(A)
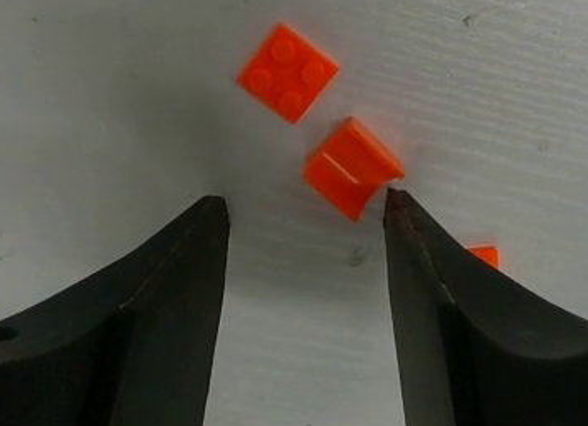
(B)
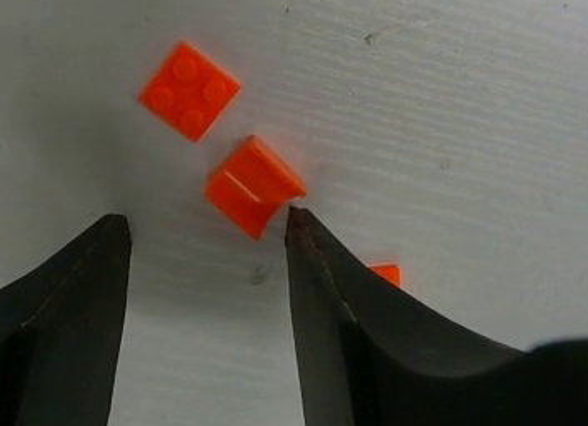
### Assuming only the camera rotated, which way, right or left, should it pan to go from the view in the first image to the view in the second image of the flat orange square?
right

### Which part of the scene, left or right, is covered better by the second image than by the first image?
right

